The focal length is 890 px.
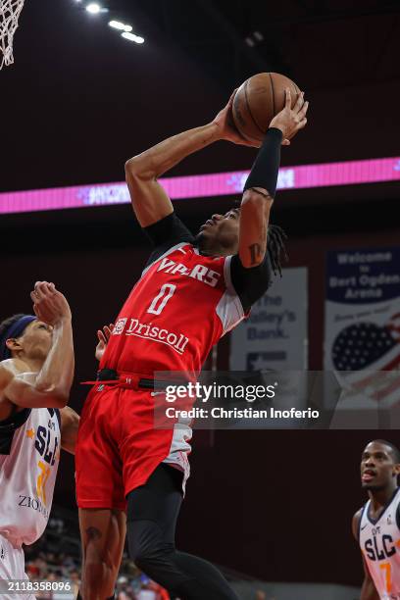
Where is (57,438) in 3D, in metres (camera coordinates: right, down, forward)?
(-0.63, 0.62, 3.97)

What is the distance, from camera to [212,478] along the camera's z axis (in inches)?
519

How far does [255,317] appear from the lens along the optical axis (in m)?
13.2

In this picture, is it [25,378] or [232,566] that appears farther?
[232,566]

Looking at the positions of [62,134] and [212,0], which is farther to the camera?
[62,134]

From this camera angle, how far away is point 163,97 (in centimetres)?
1445

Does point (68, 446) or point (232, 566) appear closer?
point (68, 446)

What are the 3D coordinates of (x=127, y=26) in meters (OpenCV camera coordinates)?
(-0.91, -3.46, 11.32)

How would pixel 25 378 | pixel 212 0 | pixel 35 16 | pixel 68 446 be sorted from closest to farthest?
pixel 25 378, pixel 68 446, pixel 212 0, pixel 35 16

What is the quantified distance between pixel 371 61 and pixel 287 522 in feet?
22.6

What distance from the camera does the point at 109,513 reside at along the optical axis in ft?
10.7

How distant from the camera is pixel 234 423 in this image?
832cm

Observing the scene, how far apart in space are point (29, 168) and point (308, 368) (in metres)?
5.77

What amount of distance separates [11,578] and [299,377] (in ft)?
24.1

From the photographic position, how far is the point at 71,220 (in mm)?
14531

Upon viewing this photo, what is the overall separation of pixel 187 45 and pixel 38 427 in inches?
389

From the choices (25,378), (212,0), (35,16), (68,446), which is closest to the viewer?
(25,378)

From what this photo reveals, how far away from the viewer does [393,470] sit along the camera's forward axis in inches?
252

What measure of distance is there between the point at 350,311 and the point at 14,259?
587 cm

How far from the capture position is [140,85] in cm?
1455

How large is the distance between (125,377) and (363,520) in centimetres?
399

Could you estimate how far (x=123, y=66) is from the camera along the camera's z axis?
14.6 meters

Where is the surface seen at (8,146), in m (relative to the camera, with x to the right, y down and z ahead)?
(-3.19, -2.56, 14.89)
